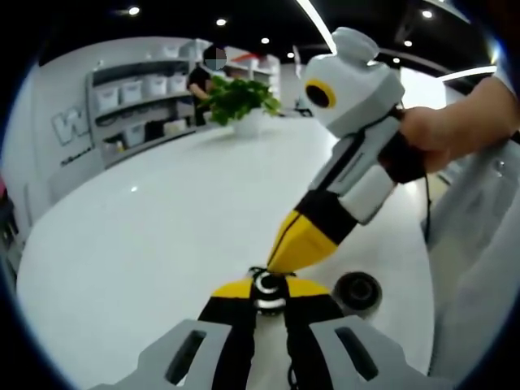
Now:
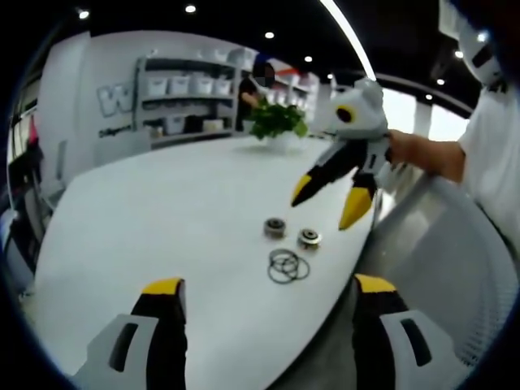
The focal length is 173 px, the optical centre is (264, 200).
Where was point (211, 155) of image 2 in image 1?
[166, 158]
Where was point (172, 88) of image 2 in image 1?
[124, 97]
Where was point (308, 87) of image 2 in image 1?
[269, 69]
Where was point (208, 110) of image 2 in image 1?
[167, 112]
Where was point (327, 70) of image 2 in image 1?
[287, 49]
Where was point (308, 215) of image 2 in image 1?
hidden
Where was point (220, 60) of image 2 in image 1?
[171, 56]
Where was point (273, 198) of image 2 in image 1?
[255, 208]
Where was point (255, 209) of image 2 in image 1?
[226, 240]
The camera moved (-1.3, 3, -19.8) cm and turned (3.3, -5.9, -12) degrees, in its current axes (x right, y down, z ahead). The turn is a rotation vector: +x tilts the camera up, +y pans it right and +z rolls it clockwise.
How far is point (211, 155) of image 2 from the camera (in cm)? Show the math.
In image 1: (166, 158)
Lens distortion: too large to triangulate
Depth ≈ 81.7 cm
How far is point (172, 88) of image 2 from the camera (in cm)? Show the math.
In image 1: (124, 97)
Lens distortion: too large to triangulate
Depth ≈ 153.5 cm
